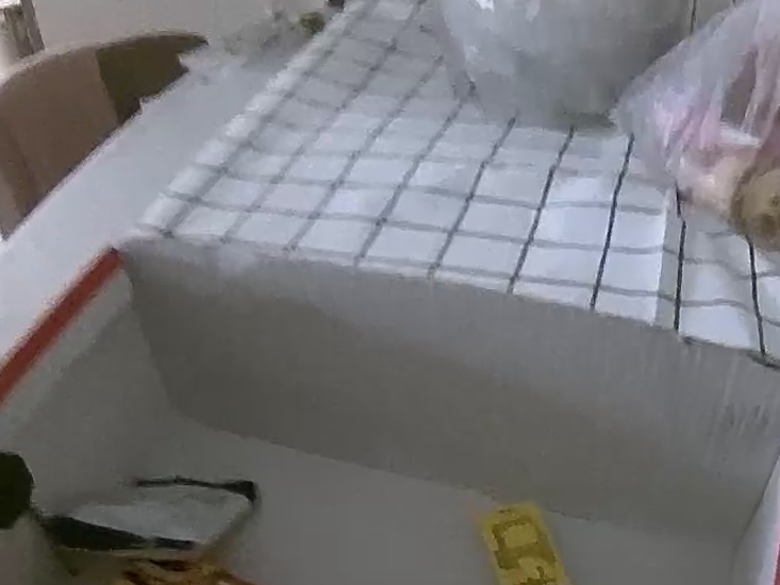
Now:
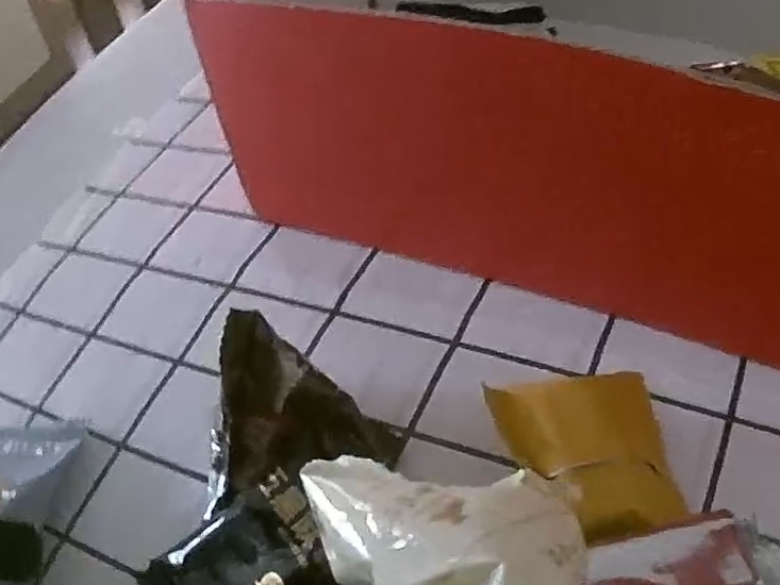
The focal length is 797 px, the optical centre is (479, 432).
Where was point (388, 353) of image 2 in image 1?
out of view
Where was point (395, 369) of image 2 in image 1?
out of view
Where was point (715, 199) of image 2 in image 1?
out of view
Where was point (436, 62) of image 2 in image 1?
out of view
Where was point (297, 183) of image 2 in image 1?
out of view
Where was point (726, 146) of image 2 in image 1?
out of view
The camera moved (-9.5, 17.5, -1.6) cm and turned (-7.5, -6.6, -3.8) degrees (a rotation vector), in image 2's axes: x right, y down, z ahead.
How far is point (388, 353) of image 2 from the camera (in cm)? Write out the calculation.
Match in image 1: out of view, so can't triangulate
Estimated depth ≈ 26.6 cm
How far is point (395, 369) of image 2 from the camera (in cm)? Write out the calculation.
Match in image 1: out of view, so can't triangulate
Estimated depth ≈ 26.2 cm
